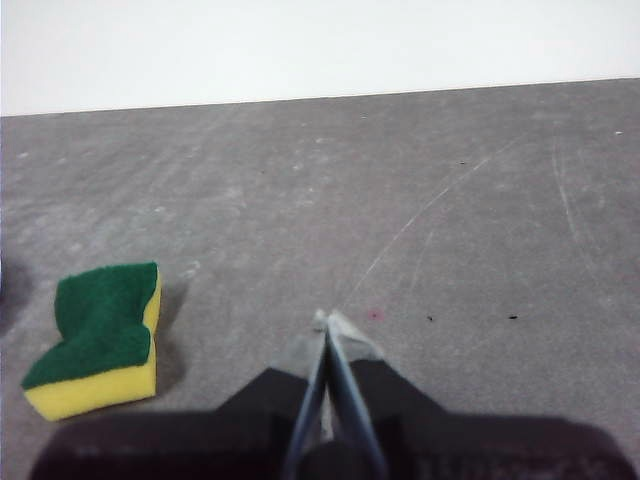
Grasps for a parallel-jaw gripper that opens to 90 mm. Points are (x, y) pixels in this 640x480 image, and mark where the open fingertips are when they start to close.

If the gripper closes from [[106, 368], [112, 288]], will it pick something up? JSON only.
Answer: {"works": false, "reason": "finger_hits_object"}

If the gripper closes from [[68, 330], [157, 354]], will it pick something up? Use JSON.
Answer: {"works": false, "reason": "too_narrow"}

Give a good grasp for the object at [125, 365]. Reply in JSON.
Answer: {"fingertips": [[48, 343], [166, 326]]}

